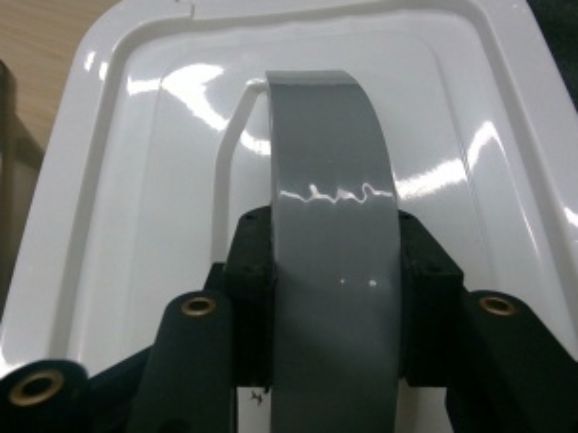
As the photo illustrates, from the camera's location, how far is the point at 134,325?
0.150 meters

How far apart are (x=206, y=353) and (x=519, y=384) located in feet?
0.135

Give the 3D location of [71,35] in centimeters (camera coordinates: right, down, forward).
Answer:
(-22.4, -18.7, 42.3)

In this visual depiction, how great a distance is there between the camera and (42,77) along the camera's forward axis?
0.393m

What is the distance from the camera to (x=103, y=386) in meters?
0.062

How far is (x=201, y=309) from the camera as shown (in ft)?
0.234

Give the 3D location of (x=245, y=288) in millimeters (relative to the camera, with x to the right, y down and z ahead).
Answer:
(-8, 13, 74)

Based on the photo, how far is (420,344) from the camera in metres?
0.076

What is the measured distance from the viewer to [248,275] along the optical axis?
0.074 metres

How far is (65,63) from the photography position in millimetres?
400

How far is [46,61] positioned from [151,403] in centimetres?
45.2

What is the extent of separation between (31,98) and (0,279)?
11.42 inches

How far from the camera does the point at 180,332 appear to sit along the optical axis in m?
0.063

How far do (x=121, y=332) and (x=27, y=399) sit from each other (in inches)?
3.87

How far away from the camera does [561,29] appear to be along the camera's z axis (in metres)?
1.283

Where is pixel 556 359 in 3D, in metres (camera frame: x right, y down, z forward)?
(0.036, 0.020, 0.056)
